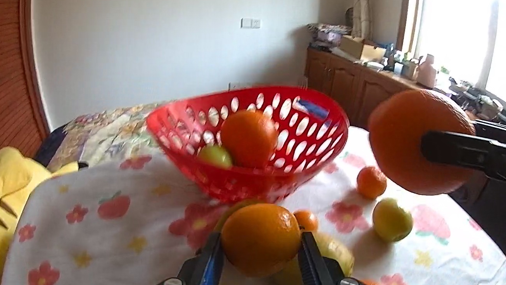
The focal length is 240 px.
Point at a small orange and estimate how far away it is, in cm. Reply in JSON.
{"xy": [261, 238], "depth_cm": 9.8}
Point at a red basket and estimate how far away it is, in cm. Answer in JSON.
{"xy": [249, 138], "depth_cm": 30.3}
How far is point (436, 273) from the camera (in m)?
0.211
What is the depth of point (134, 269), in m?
0.202
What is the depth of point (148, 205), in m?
0.274
